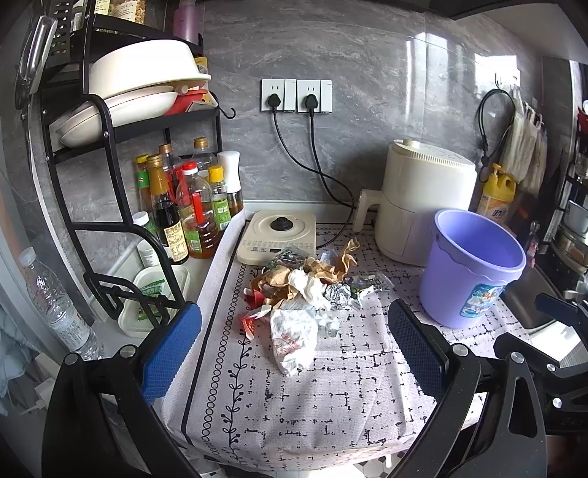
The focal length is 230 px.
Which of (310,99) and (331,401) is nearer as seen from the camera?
(331,401)

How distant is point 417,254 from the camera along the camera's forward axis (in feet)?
1.536

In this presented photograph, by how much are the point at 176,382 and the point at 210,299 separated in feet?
0.585

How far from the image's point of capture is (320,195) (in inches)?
25.61

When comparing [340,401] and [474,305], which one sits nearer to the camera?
[340,401]

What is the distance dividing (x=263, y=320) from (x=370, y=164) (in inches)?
18.99

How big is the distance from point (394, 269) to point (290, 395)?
1.153ft

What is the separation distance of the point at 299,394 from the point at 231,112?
0.614 m

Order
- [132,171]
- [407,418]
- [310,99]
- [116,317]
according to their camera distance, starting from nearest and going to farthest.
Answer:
[407,418], [116,317], [132,171], [310,99]

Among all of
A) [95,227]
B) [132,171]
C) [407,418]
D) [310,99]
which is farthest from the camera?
[310,99]

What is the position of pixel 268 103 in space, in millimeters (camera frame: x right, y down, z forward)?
(-62, -330, 502)

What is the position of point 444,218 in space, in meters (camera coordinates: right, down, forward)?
(0.281, -0.038, 0.372)

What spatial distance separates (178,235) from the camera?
467 millimetres

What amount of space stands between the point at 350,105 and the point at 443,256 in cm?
42.6

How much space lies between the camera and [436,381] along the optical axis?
60mm

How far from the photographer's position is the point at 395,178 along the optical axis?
43.7cm

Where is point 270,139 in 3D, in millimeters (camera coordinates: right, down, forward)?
(-60, -260, 568)

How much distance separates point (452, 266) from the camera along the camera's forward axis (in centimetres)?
29.5

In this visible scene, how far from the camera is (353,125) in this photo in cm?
54.0

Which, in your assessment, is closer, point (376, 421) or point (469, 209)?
point (376, 421)

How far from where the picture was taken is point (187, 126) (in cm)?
53.6

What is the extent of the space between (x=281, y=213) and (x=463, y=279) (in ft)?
1.585

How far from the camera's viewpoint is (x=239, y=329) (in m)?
0.361
